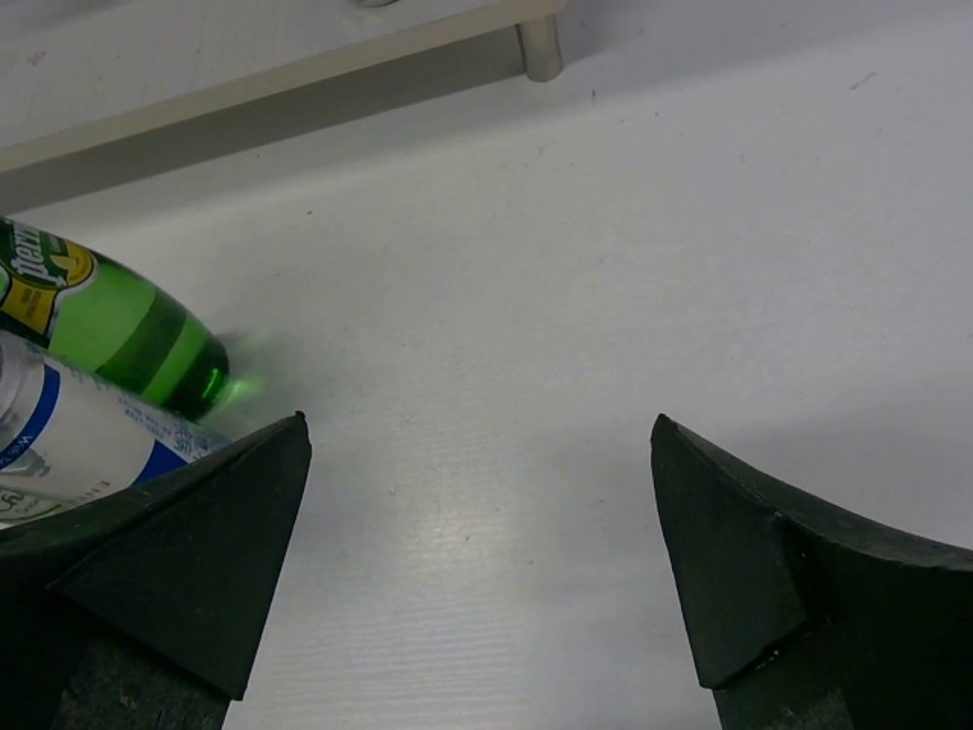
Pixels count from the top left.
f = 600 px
**I need to know whether the can at pixel (79, 440) is less than 4 inches from the hand's fingertips.**
Nope

**What's the spacing between the jaw tips and the green bottle? Tell me briefly.**
Right now, the green bottle is 8.3 inches from the gripper tips.

